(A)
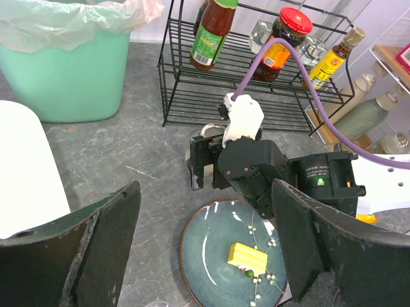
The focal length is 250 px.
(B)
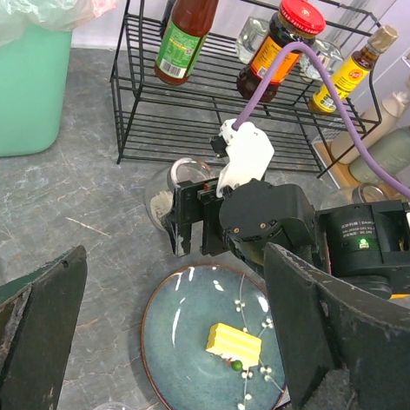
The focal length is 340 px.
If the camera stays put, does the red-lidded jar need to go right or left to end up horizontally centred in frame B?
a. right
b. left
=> b.
